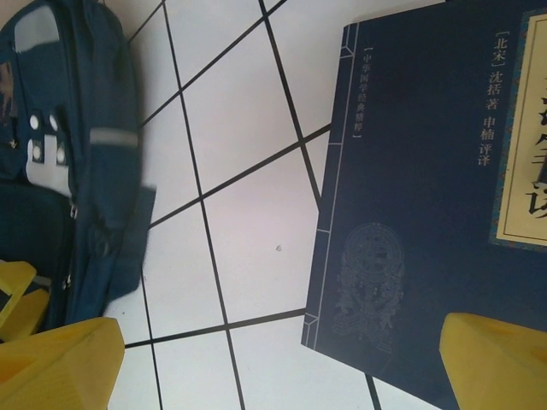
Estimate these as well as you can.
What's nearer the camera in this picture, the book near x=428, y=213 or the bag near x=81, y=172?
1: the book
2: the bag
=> 1
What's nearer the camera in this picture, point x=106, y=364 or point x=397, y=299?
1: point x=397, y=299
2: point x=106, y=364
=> 2
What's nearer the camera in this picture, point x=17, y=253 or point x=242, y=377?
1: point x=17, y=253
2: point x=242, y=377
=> 2
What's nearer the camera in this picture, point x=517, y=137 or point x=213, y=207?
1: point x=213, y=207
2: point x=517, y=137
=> 2
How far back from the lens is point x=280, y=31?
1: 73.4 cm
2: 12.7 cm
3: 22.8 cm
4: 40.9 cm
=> 3
